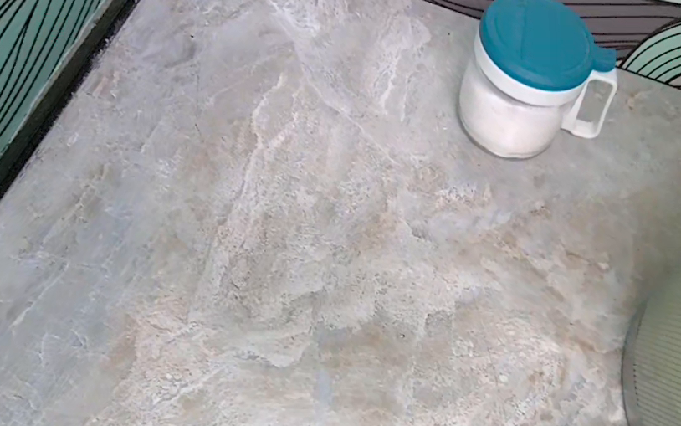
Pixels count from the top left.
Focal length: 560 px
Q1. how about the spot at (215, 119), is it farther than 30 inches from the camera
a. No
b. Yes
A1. a

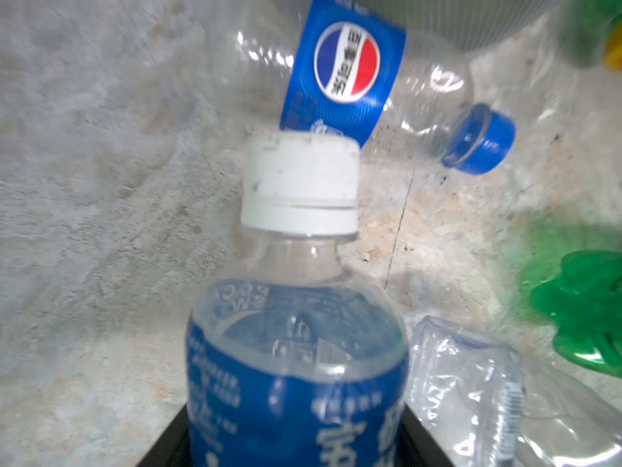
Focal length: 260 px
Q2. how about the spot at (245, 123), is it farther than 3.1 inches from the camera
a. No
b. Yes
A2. b

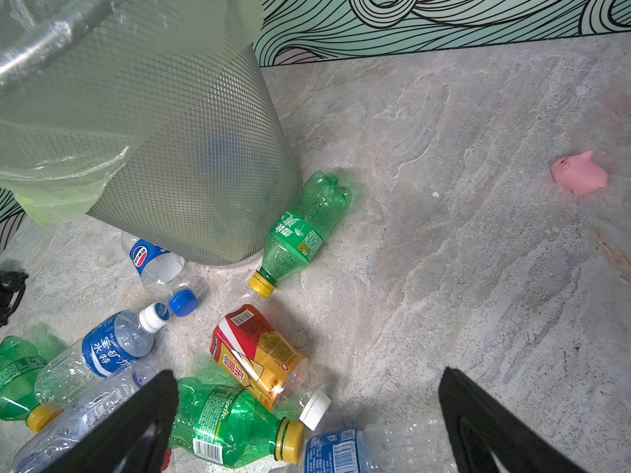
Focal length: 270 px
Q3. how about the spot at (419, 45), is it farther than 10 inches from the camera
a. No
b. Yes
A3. b

